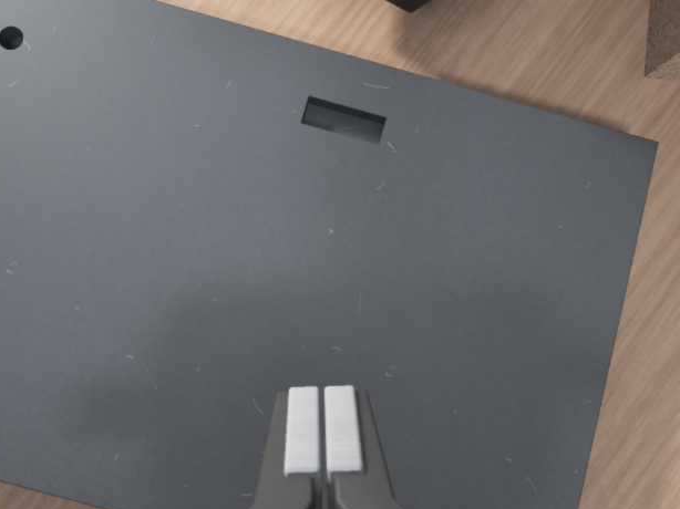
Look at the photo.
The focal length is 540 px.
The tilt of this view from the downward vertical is 7°.
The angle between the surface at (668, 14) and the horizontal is 90°.
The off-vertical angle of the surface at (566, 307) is 90°.
